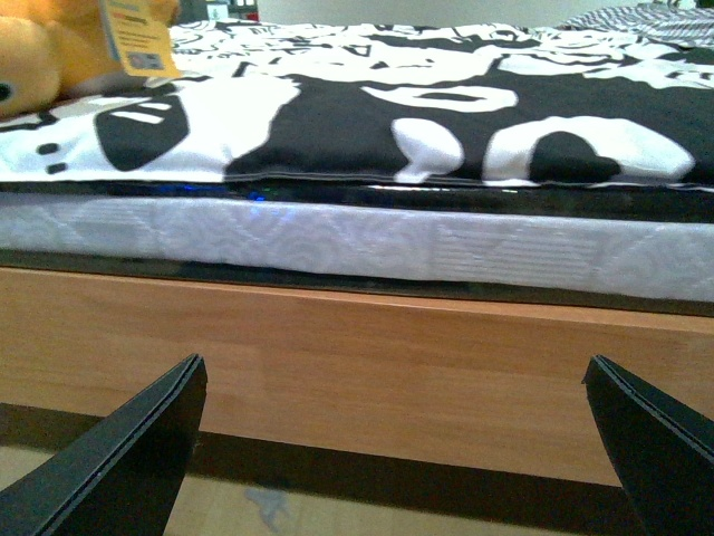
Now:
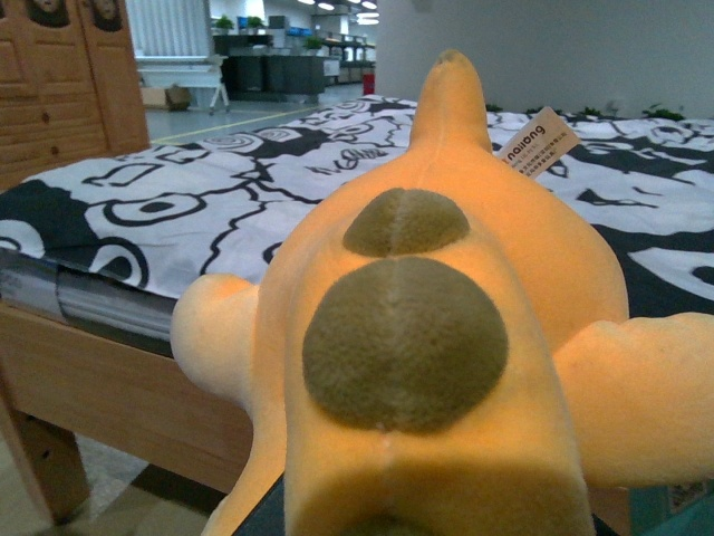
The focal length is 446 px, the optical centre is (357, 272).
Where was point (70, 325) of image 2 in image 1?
out of view
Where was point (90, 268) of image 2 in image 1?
out of view
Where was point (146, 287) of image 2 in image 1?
out of view
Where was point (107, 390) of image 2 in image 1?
out of view
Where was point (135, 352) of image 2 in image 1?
out of view
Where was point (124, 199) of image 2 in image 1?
out of view
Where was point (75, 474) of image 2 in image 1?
out of view
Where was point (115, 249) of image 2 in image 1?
out of view
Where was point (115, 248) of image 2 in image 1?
out of view
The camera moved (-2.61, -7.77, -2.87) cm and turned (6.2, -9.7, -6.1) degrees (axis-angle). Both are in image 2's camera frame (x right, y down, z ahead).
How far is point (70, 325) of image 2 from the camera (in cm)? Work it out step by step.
In image 1: out of view, so can't triangulate
Depth ≈ 48.1 cm
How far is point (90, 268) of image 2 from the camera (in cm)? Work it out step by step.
In image 1: out of view, so can't triangulate
Depth ≈ 41.3 cm
